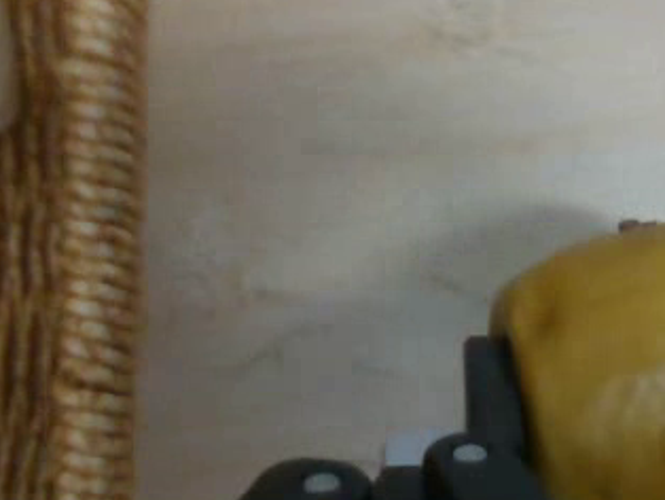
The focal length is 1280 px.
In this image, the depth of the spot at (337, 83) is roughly 25.4 cm.
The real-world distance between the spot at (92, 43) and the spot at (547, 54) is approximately 10.3 cm.
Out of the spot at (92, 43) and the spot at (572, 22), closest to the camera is the spot at (92, 43).
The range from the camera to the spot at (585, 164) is 24.7 cm.
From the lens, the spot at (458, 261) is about 24.8 cm away.
